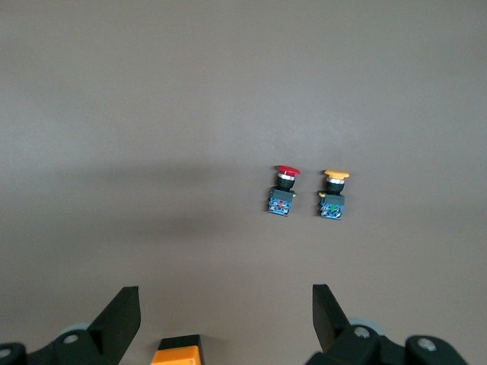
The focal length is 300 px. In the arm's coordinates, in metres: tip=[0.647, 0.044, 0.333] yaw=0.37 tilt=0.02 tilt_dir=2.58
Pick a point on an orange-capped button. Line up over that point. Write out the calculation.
Orange-capped button: pixel (333, 195)
Going straight down, the gripper lands at: (239, 199)
Offset right in the image ≈ 0.151 m
Offset up in the image ≈ 0.009 m
Image right, in the arm's axes = (cos(yaw), sin(yaw)) = (cos(0.37), sin(0.37)) = (0.932, 0.362)
Image up, in the arm's axes = (-sin(yaw), cos(yaw)) = (-0.362, 0.932)
Move = offset right × image right + offset up × image up = 0.151 × (0.932, 0.362) + 0.009 × (-0.362, 0.932) = (0.137, 0.063) m
Goal = tip + move = (0.647, 0.044) + (0.137, 0.063) = (0.784, 0.107) m
Distance to move = √(0.137² + 0.063²) = 0.151 m
Already lined up (within 0.02 m)? 0.151 ≥ 0.02, so no
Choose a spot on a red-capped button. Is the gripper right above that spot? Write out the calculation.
Red-capped button: pixel (282, 191)
Going straight down, the gripper lands at: (239, 199)
Offset right in the image ≈ 0.069 m
Offset up in the image ≈ 0.017 m
Image right, in the arm's axes = (cos(yaw), sin(yaw)) = (cos(0.37), sin(0.37)) = (0.932, 0.362)
Image up, in the arm's axes = (-sin(yaw), cos(yaw)) = (-0.362, 0.932)
Move = offset right × image right + offset up × image up = 0.069 × (0.932, 0.362) + 0.017 × (-0.362, 0.932) = (0.058, 0.041) m
Goal = tip + move = (0.647, 0.044) + (0.058, 0.041) = (0.705, 0.085) m
Distance to move = √(0.058² + 0.041²) = 0.071 m
Lined up (within 0.02 m)? 0.071 ≥ 0.02, so no
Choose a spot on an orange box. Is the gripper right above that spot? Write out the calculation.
Orange box: pixel (176, 351)
Going straight down, the gripper lands at: (239, 199)
Offset right in the image ≈ -0.106 m
Offset up in the image ≈ -0.248 m
Image right, in the arm's axes = (cos(yaw), sin(yaw)) = (cos(0.37), sin(0.37)) = (0.932, 0.362)
Image up, in the arm's axes = (-sin(yaw), cos(yaw)) = (-0.362, 0.932)
Move = offset right × image right + offset up × image up = -0.106 × (0.932, 0.362) + (-0.248) × (-0.362, 0.932) = (-0.009, -0.270) m
Goal = tip + move = (0.647, 0.044) + (-0.009, -0.270) = (0.638, -0.226) m
Distance to move = √((-0.009)² + (-0.270)²) = 0.270 m
Lined up (within 0.02 m)? 0.270 ≥ 0.02, so no
